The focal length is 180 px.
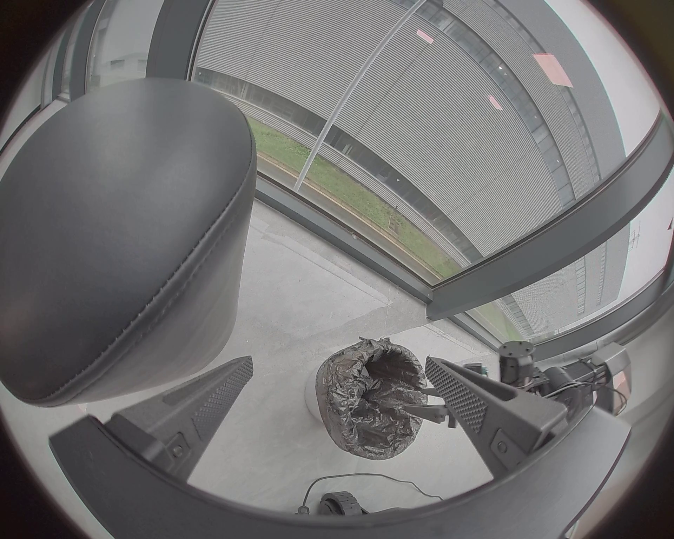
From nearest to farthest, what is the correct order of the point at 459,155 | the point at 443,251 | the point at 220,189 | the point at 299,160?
the point at 220,189, the point at 459,155, the point at 299,160, the point at 443,251

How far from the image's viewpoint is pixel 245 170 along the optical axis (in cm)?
9.9

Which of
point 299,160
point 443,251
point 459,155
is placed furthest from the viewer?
point 443,251

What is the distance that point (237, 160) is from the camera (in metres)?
0.095

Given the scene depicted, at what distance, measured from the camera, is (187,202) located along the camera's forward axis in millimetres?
67

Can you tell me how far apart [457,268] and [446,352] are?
0.432m

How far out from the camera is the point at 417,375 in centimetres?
34.2

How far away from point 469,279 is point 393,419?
0.646 metres

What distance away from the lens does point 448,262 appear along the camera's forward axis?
0.739 metres

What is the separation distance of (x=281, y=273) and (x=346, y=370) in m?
0.359

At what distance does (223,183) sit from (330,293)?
0.536 metres

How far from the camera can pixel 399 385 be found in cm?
36.0

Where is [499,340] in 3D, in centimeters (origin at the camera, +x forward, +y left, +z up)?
(114.0, -135.5, -58.0)

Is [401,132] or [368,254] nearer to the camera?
[401,132]

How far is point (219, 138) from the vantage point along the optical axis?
0.292 ft

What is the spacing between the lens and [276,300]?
50.2 centimetres

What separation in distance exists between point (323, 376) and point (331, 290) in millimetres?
341

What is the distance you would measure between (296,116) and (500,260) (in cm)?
90.9

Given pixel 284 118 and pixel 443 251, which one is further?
pixel 443 251

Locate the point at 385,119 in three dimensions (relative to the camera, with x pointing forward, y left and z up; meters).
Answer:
(0.404, -0.133, 0.419)

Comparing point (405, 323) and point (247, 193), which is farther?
point (405, 323)

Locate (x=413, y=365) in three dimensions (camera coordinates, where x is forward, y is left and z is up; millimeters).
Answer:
(344, -163, -201)

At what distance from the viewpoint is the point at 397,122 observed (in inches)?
15.77
